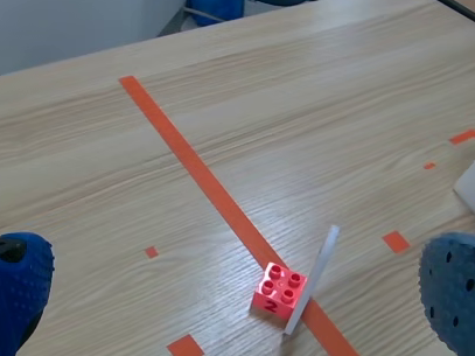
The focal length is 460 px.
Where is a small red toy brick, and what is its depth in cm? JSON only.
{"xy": [279, 290], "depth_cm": 34.5}
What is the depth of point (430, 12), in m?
0.695
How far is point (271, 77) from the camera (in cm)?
55.3
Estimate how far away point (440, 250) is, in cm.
10.2
